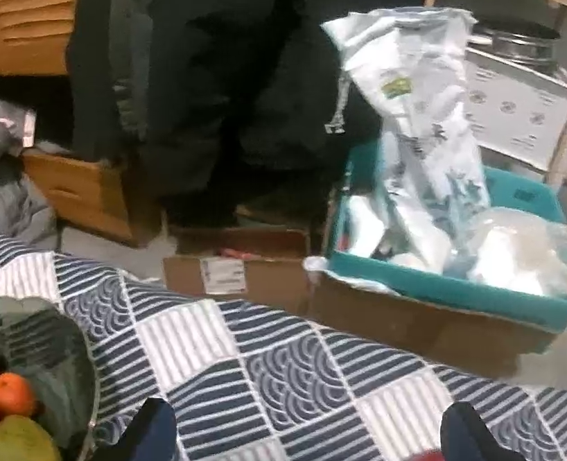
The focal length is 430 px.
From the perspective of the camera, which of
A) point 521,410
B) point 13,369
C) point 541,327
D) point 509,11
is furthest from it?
point 509,11

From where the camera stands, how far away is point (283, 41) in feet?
1.826

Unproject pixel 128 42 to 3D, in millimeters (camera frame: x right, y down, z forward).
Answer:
(-218, -271, 537)

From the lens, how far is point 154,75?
0.525 meters

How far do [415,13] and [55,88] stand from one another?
875 millimetres

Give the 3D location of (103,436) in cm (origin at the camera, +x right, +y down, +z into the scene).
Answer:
(-14.7, 15.8, 29.2)

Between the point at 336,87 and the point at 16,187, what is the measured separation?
773 millimetres

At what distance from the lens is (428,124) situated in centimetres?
54.5

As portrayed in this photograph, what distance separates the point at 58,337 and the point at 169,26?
373mm

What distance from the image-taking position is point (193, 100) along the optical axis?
0.539 m

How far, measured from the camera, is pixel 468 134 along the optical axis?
0.589 m

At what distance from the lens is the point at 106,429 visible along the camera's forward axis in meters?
0.297

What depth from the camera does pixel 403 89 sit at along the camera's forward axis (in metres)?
0.464

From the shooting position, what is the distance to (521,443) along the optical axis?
11.69 inches

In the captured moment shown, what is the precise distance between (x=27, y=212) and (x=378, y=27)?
2.808ft

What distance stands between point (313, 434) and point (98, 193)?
0.750 metres

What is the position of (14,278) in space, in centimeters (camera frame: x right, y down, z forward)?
(-29.4, 4.0, 39.8)

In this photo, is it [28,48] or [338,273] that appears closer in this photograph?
[338,273]

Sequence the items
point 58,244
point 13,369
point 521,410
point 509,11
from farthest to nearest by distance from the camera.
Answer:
point 58,244 > point 509,11 > point 13,369 > point 521,410

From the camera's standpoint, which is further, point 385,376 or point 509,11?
point 509,11

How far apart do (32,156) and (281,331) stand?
0.842 m

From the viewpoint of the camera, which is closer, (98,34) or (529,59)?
(98,34)

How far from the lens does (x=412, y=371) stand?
0.336 metres
